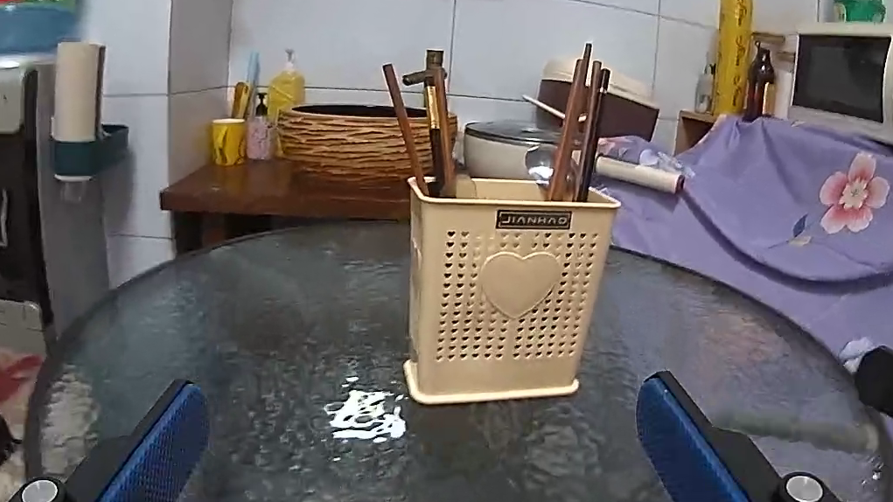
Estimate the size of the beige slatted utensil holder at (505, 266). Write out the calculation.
Real size ≈ 16.8 cm
Opposite edges: (509, 398), (514, 181)
Apparent size = √((514 − 509)² + (398 − 181)²) = 217 px
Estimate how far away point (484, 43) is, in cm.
136.8
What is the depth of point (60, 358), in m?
0.374
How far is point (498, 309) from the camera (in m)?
0.366
